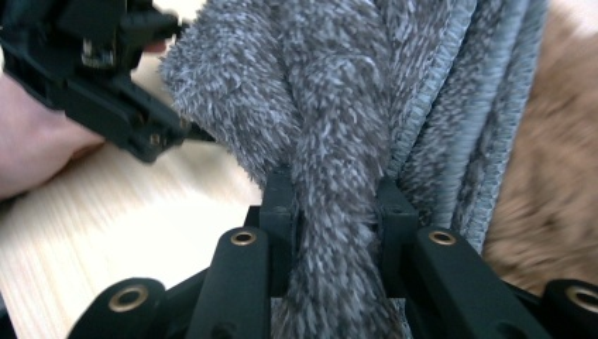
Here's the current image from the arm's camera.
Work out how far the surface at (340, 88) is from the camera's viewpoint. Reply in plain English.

The camera's distance to the surface at (340, 88) comes out to 107 millimeters.

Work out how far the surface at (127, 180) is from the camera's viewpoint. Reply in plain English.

The camera's distance to the surface at (127, 180) comes out to 226 millimeters.

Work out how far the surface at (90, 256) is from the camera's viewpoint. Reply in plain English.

The camera's distance to the surface at (90, 256) comes out to 206 millimeters.

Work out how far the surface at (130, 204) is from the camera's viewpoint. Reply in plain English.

The camera's distance to the surface at (130, 204) comes out to 218 millimeters.

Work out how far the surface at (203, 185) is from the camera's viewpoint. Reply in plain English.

The camera's distance to the surface at (203, 185) comes out to 216 millimeters.

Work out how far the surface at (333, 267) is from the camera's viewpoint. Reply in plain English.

The camera's distance to the surface at (333, 267) comes out to 80 millimeters.

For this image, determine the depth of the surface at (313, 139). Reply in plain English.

Seen from the camera, the surface at (313, 139) lies at a depth of 101 millimeters.

